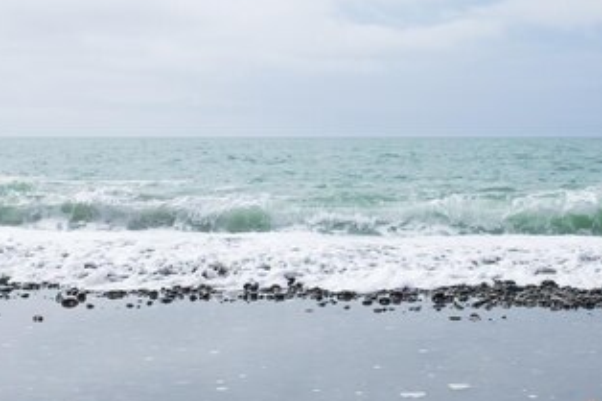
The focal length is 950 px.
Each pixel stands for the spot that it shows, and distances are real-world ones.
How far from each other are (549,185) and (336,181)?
7.28 m

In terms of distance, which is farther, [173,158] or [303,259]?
[173,158]

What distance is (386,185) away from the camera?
1228 inches

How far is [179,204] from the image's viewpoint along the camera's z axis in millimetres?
22437

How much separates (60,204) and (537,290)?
1337 centimetres

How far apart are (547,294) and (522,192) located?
15.2 metres

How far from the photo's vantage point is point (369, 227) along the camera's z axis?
67.7 ft

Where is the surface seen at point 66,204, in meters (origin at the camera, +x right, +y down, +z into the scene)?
(-5.46, 0.09, 22.47)

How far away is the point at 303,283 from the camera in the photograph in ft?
43.8

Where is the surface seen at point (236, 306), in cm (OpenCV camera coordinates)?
(-78, 129, 1169)

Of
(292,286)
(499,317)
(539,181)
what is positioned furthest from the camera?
(539,181)

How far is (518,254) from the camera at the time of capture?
51.6 ft

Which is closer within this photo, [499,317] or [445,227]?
[499,317]

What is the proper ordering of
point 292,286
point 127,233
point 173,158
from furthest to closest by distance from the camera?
1. point 173,158
2. point 127,233
3. point 292,286

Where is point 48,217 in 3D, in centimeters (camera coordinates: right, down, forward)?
(-576, 40, 2208)

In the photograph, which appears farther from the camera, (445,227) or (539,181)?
(539,181)

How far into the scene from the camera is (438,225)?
69.1 feet

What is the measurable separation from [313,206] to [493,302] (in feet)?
36.7

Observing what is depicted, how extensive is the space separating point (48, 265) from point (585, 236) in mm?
10509

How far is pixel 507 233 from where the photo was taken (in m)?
20.7

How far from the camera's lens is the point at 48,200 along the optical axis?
2296cm

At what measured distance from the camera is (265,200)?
22.7 metres

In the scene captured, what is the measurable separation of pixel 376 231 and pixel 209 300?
341 inches
